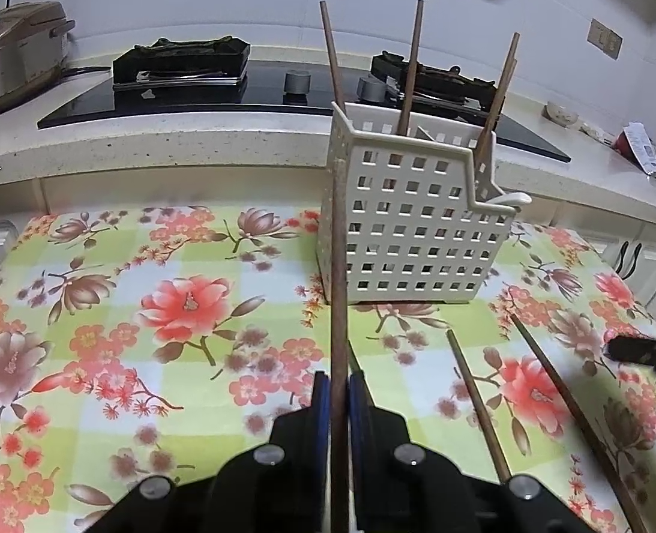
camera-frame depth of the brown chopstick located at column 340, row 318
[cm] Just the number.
15.1
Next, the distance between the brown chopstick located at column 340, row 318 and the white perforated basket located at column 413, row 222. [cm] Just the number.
13.6
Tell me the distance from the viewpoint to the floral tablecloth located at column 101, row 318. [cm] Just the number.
25.9
